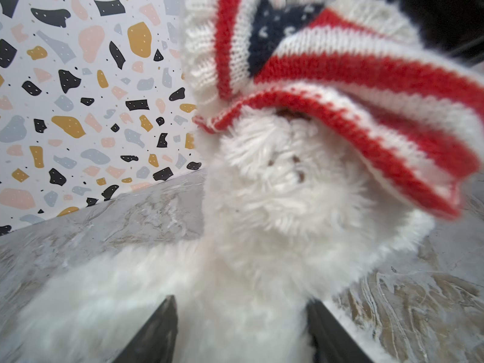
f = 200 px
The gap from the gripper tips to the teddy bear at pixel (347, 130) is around 82mm.
